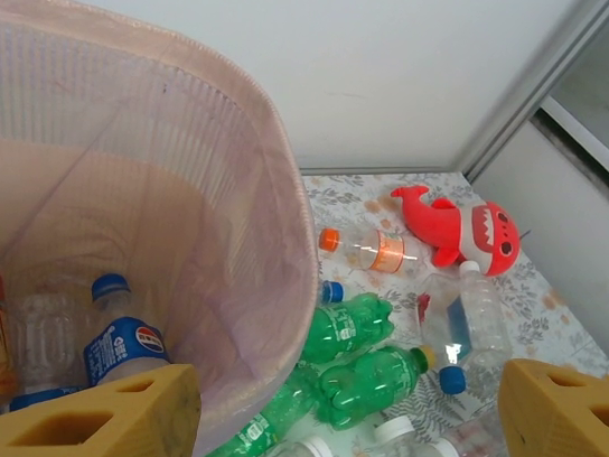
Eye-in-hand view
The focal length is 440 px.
Question: Which side of the fingers is the blue-capped bottle at <119, 337> on, and how far over? No need to be exact. Spell it out.
Answer: left: one hundred seventy-two millimetres

Question: How far forward is the blue-capped bottle at <119, 337>, measured from the fingertips along where the gripper points? No need to be exact. Spell it out.
Answer: one hundred ninety-one millimetres

